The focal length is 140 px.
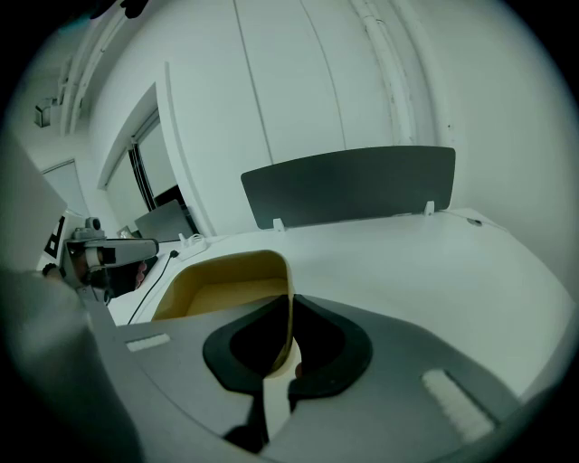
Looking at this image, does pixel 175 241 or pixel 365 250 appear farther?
pixel 175 241

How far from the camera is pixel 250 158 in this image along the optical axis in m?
0.536

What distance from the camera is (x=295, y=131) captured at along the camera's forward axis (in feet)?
1.516

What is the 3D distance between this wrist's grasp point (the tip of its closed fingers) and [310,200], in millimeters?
397

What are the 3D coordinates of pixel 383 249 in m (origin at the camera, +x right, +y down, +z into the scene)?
(0.251, 0.054, 0.329)

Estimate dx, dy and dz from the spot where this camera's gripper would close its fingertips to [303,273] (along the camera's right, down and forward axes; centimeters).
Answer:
(3.8, 5.7, 22.2)

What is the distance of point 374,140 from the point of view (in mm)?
424

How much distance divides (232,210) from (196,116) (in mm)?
512

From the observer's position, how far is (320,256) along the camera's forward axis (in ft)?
1.211

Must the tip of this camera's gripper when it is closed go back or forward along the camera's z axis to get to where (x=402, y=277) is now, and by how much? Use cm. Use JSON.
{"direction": "forward", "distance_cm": 13.3}

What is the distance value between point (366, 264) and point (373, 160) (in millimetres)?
311

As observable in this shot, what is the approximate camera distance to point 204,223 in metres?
0.707

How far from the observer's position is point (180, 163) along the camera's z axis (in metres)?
0.561

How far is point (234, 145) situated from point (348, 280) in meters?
0.653

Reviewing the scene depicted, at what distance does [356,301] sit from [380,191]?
361 mm

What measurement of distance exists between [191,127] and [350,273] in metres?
0.894

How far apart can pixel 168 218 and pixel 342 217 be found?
3.044 feet

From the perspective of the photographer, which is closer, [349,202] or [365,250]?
[365,250]

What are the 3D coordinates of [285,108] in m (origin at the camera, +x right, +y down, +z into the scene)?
(-0.021, -0.463, 0.424)

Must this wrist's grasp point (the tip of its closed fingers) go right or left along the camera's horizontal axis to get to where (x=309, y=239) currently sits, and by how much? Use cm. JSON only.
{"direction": "right", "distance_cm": 7.1}

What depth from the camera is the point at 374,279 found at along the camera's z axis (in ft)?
0.850

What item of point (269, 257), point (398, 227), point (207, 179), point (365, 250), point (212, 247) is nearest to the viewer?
point (269, 257)

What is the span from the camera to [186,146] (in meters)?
0.539

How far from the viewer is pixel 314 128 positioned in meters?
0.446

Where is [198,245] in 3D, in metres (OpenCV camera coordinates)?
(-0.418, 0.074, 0.549)

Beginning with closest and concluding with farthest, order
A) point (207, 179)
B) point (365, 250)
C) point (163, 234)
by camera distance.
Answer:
point (365, 250) < point (207, 179) < point (163, 234)

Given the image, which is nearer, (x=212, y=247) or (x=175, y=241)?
(x=212, y=247)
